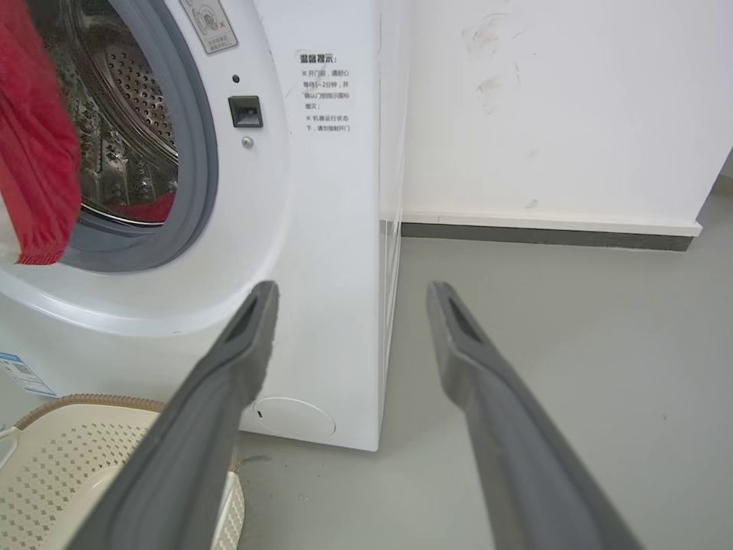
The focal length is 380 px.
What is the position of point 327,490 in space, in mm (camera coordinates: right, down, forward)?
(-55, 300, 514)

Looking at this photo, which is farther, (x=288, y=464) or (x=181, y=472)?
(x=288, y=464)

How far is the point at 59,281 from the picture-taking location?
422 mm

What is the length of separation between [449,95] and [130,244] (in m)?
0.671

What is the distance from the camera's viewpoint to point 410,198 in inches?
37.09

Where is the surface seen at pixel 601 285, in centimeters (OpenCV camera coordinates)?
(50.7, 2.2, 82.4)

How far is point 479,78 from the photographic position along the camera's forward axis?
2.456ft

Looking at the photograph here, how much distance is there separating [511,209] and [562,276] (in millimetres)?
195

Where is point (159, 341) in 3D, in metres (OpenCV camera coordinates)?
(-0.246, 0.078, 0.429)

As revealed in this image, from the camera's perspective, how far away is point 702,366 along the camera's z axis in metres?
0.650

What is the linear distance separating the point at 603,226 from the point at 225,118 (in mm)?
895

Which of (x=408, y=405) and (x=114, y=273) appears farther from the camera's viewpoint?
(x=408, y=405)

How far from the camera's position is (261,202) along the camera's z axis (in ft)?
1.032

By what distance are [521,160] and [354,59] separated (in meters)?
0.718

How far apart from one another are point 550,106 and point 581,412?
0.579 m

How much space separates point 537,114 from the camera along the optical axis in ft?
2.531

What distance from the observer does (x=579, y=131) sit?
0.776 metres

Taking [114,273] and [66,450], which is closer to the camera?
[114,273]

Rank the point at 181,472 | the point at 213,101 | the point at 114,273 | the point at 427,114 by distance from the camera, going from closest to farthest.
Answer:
the point at 181,472 < the point at 213,101 < the point at 114,273 < the point at 427,114

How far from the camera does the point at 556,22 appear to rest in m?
0.669

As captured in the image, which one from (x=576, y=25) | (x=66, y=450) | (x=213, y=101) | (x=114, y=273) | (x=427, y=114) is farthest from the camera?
(x=427, y=114)

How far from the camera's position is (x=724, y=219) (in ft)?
3.281

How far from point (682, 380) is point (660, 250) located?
0.400m
